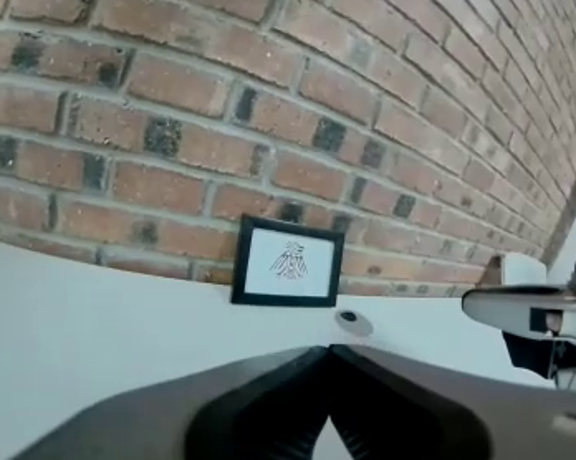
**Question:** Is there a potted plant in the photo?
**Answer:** No, there is no potted plant in view.

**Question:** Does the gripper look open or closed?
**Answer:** It looks closed.

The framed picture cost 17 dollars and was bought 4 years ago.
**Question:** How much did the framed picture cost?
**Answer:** 17 dollars

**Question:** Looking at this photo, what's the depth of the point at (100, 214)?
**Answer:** 27.3 centimetres.

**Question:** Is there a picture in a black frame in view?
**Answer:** Yes, a black-framed picture is standing against the wall.

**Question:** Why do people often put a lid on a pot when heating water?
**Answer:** A lid keeps heat and steam in, so the water boils sooner.

